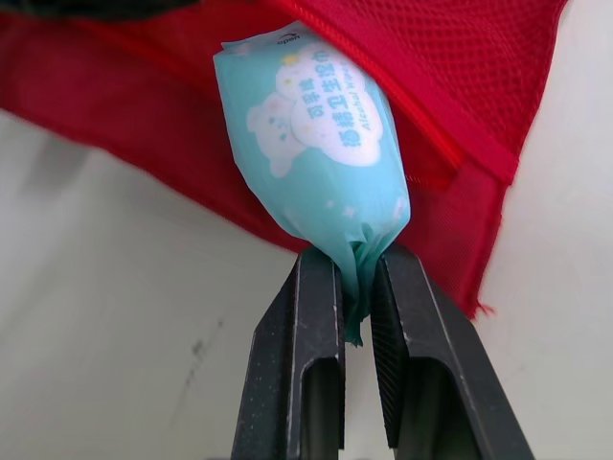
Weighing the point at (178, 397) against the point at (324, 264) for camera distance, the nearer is the point at (324, 264).
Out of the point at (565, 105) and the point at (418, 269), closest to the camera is the point at (418, 269).
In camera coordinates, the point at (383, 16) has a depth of 11.1 cm.
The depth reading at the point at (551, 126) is 12.8 cm.
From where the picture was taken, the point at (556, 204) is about 11.8 cm away.
